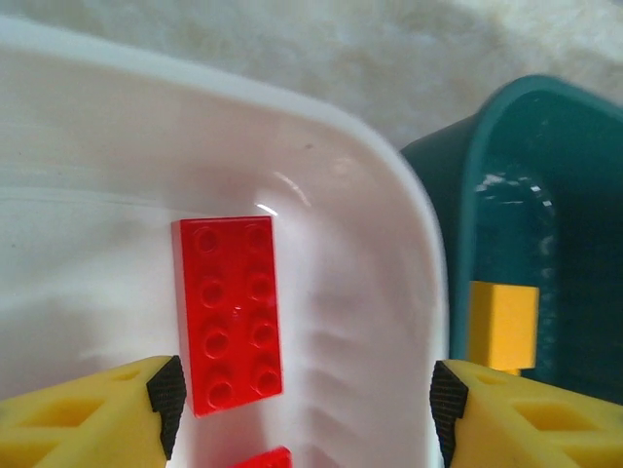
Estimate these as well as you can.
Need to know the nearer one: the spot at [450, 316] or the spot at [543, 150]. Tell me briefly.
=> The spot at [450, 316], by the look of it.
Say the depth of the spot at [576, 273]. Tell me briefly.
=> Estimated at 22.1 cm.
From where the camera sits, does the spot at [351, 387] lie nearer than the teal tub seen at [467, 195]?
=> Nope
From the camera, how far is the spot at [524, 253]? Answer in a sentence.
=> The camera is 22.8 cm from the spot at [524, 253].
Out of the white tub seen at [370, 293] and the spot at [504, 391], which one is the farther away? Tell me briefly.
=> The white tub seen at [370, 293], by depth.
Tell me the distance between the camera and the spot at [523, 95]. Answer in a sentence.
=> It's about 12.8 cm away.
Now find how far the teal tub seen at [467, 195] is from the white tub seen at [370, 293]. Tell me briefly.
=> 4.2 cm or so.
